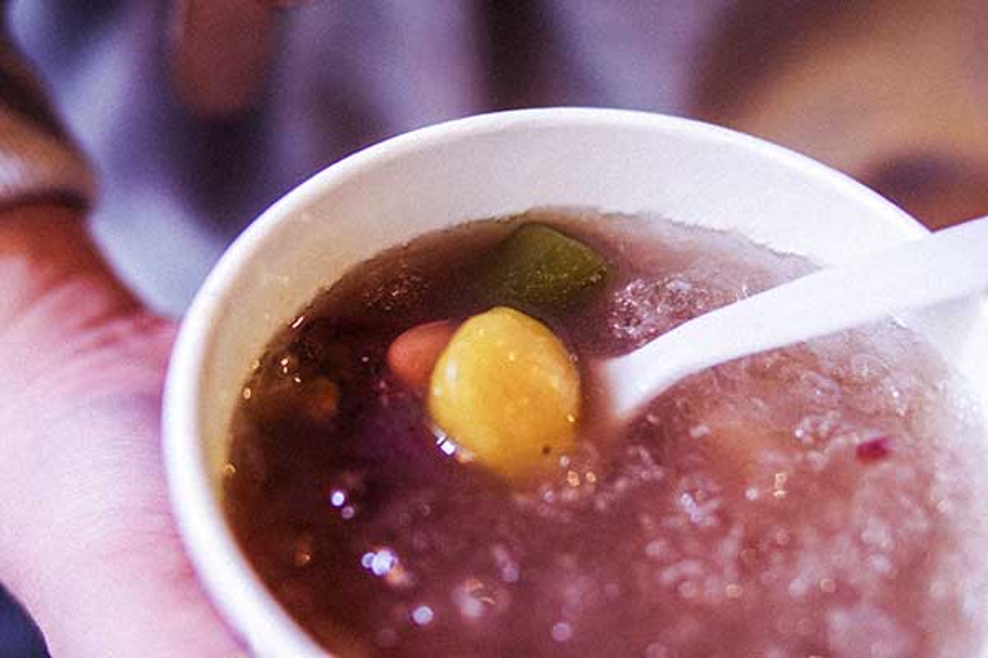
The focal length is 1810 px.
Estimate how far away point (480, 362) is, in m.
0.221
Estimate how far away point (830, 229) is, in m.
0.239
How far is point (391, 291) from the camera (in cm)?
23.7
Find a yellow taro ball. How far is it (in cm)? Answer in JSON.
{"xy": [506, 392], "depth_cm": 22.0}
